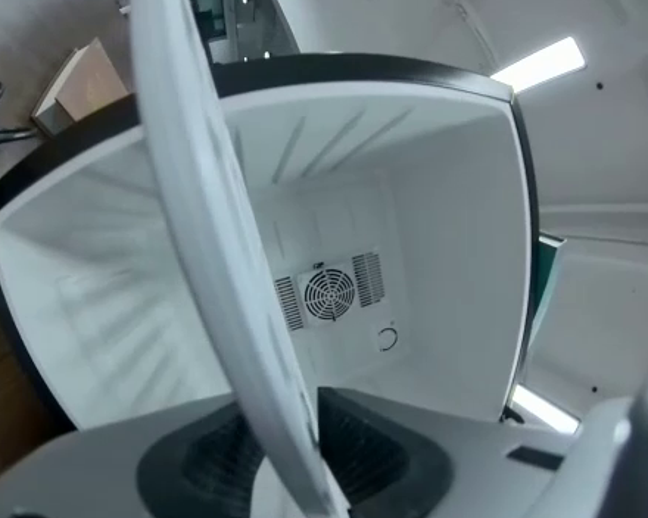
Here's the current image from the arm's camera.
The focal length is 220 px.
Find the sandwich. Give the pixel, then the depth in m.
The camera can't see the sandwich from here.
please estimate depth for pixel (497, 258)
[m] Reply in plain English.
The image puts pixel (497, 258) at a depth of 0.208 m.
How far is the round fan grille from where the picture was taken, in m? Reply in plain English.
In this image, the depth of the round fan grille is roughly 0.330 m.
